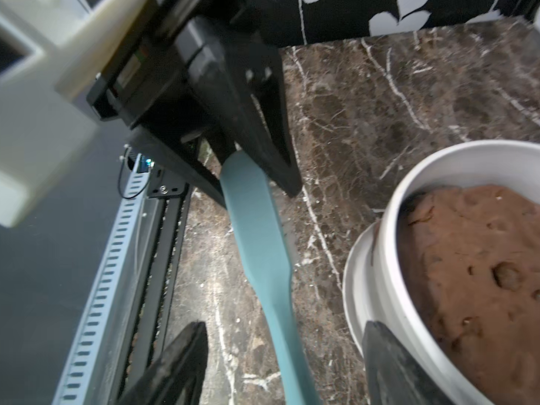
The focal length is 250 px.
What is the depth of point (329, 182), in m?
0.424
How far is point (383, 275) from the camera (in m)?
0.187
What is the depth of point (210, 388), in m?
0.303
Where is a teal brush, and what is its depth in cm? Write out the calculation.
Pixel: (244, 180)
Edges: (251, 284), (291, 274)
Apparent span = sqrt((291 - 251)^2 + (284 - 274)^2) = 41 px
Physical span: about 2.2 cm
Depth = focal length * physical span / apparent span = 250 * 2.2 / 41 = 13.4 cm
